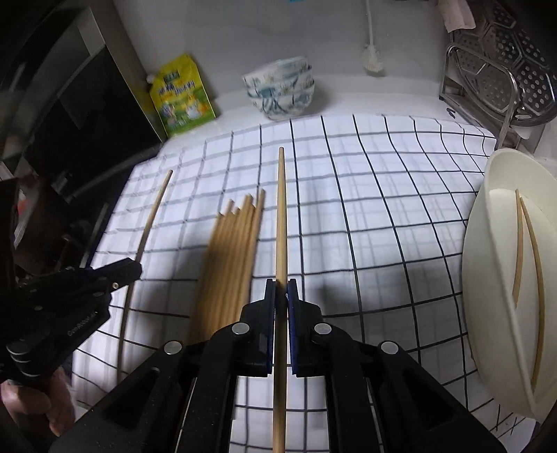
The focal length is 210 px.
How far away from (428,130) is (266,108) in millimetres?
256

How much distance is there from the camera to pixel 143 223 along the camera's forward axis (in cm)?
26.6

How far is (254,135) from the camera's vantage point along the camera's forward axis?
296 mm

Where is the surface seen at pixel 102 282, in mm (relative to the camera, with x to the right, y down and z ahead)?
(-130, 33, 114)

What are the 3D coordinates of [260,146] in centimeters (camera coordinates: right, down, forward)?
(-2.8, -13.2, 28.8)

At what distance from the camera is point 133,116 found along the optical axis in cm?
31.7

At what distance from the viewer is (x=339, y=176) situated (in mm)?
236

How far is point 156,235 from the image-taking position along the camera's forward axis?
0.815 ft

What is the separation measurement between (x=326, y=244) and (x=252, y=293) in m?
0.080

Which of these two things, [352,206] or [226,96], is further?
[226,96]

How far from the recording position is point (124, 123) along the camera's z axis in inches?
12.79

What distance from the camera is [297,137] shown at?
280mm

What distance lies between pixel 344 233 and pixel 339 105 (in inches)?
11.24

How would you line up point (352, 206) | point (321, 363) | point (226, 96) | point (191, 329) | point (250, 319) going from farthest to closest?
point (226, 96) → point (352, 206) → point (191, 329) → point (250, 319) → point (321, 363)

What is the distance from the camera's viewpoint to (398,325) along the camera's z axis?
14.3 cm

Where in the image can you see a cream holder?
(493,296)

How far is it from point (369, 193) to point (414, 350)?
0.534 feet

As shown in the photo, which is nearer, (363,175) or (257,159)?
(363,175)
